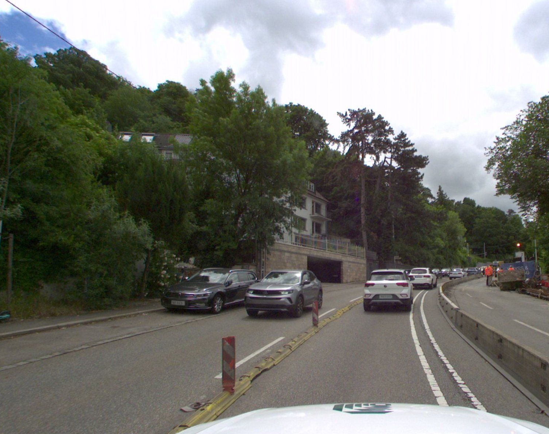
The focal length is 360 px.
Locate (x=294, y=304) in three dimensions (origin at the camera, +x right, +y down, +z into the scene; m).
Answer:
(0.69, 2.78, 11.42)

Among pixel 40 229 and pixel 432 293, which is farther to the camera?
pixel 432 293

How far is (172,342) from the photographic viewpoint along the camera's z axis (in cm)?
774

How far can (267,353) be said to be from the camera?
6341mm

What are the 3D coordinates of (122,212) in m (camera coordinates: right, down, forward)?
(-4.43, -0.02, 12.46)

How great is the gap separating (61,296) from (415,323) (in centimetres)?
1114

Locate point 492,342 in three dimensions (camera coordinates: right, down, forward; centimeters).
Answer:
(359, 200, 505)

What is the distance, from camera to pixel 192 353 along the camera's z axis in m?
6.67

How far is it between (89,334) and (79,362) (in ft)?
8.34

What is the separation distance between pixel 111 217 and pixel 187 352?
21.9 ft

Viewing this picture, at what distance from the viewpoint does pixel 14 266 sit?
11.4 metres

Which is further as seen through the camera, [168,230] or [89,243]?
[168,230]

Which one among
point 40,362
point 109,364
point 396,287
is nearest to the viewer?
point 109,364

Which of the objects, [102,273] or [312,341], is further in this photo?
[102,273]

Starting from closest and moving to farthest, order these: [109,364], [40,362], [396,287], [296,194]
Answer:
[109,364]
[40,362]
[396,287]
[296,194]

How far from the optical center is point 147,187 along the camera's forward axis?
48.4ft

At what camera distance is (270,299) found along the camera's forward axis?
455 inches

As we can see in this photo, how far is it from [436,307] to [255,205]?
11.4m

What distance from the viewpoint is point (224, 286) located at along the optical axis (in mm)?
12660

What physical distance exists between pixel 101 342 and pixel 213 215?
1371 centimetres

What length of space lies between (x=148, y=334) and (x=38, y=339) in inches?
74.9

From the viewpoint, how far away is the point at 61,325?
9.48m

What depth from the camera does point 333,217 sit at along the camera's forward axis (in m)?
61.1
